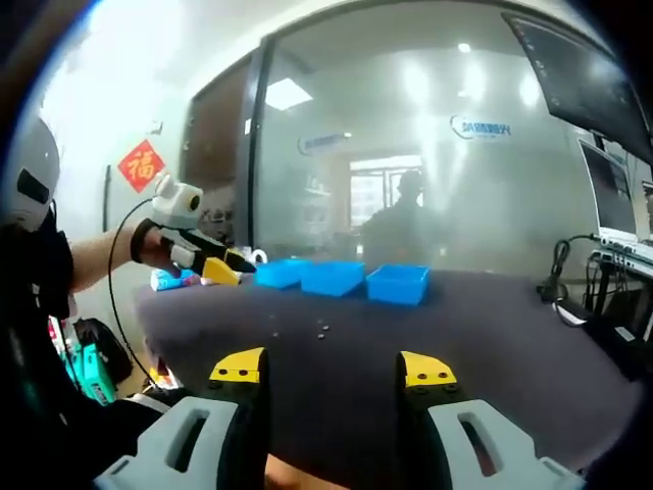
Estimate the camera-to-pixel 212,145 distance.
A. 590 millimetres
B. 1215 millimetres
B. 1215 millimetres
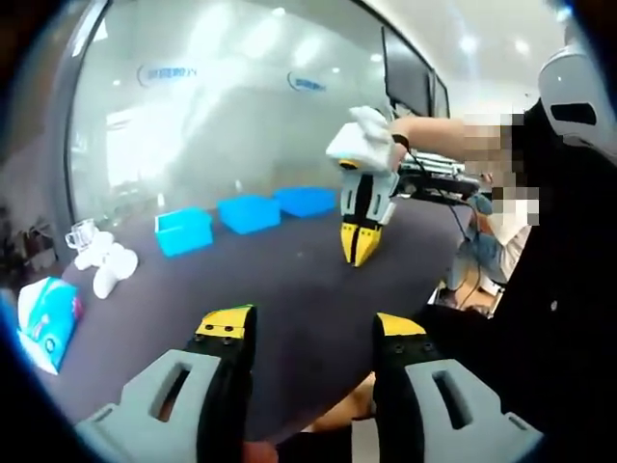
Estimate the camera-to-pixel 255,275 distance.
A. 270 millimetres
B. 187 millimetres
A. 270 millimetres
